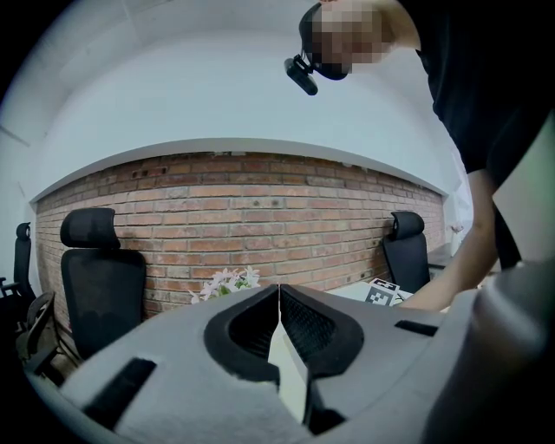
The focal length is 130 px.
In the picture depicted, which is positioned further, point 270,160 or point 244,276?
point 270,160

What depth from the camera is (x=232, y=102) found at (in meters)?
0.430

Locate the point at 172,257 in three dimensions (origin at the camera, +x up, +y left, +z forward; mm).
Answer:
(-157, 459, 469)

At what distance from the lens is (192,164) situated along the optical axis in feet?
1.707

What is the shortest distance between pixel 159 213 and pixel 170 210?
6.3 cm

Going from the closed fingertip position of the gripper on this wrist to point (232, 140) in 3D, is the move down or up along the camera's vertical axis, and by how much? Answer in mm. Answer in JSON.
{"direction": "up", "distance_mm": 368}

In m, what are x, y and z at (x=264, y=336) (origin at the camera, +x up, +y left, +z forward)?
(-0.086, 0.010, 0.079)

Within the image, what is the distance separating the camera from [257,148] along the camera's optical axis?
519mm

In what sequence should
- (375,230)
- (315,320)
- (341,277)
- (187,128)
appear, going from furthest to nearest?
(375,230), (341,277), (187,128), (315,320)

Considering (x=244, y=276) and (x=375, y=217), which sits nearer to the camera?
(x=244, y=276)

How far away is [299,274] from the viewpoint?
0.581m

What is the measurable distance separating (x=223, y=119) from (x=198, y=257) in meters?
0.580

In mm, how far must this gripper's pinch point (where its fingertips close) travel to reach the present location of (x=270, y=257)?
465

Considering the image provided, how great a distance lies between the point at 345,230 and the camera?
65.6 centimetres

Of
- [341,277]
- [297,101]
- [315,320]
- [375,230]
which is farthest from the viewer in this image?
[375,230]

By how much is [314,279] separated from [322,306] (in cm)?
59.6

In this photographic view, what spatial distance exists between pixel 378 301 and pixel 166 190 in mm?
833

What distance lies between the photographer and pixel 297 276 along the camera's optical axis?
578 mm

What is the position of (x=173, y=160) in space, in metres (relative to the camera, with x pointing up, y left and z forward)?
(0.293, 0.505, 0.499)

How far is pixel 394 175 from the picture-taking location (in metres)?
0.744

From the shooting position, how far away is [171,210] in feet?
1.593

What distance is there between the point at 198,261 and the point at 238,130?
1.822 ft

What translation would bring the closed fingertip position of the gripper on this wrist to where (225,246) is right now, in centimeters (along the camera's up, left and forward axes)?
(-5.4, 22.5, 41.4)

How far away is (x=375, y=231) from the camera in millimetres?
709

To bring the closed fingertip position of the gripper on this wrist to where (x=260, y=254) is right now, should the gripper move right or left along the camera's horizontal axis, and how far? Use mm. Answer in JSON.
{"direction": "left", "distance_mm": 81}

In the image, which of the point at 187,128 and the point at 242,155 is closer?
the point at 187,128

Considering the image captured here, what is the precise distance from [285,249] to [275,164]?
407 mm
